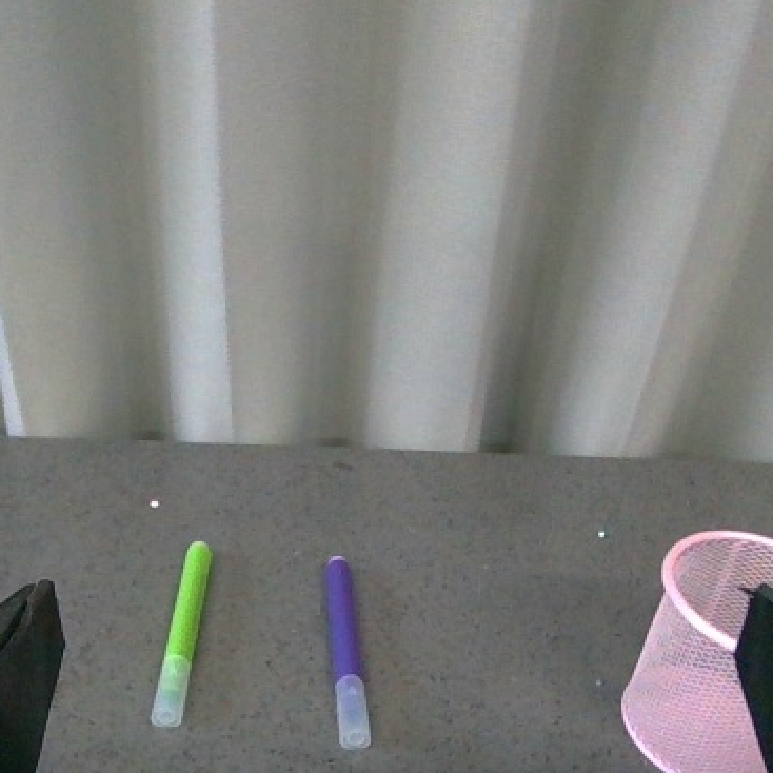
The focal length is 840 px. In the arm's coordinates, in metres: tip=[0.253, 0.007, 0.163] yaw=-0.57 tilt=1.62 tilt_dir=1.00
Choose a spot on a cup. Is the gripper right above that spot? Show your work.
Cup: at (685, 694)
Where the gripper would land: below the image
Error right in the image ≈ 0.164 m
Error up in the image ≈ 0.204 m
Image right, in the arm's axes = (cos(yaw), sin(yaw)) = (cos(-0.57), sin(-0.57)) = (0.842, -0.540)
Image up, in the arm's axes = (-sin(yaw), cos(yaw)) = (0.540, 0.842)
Move = error right × image right + error up × image up = 0.164 × (0.842, -0.540) + 0.204 × (0.540, 0.842) = (0.248, 0.083) m
Target = tip + move = (0.253, 0.007) + (0.248, 0.083) = (0.501, 0.090) m
Length of the move = √(0.248² + 0.083²) = 0.262 m
Lined up (within 0.02 m)? 0.262 ≥ 0.02, so no
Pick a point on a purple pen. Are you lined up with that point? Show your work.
Purple pen: at (346, 647)
Where the gripper would land: below the image
Error right in the image ≈ 0.015 m
Error up in the image ≈ 0.279 m
Image right, in the arm's axes = (cos(yaw), sin(yaw)) = (cos(-0.57), sin(-0.57)) = (0.842, -0.540)
Image up, in the arm's axes = (-sin(yaw), cos(yaw)) = (0.540, 0.842)
Move = error right × image right + error up × image up = 0.015 × (0.842, -0.540) + 0.279 × (0.540, 0.842) = (0.163, 0.227) m
Target = tip + move = (0.253, 0.007) + (0.163, 0.227) = (0.416, 0.234) m
Length of the move = √(0.163² + 0.227²) = 0.279 m
Lined up (within 0.02 m)? 0.279 ≥ 0.02, so no
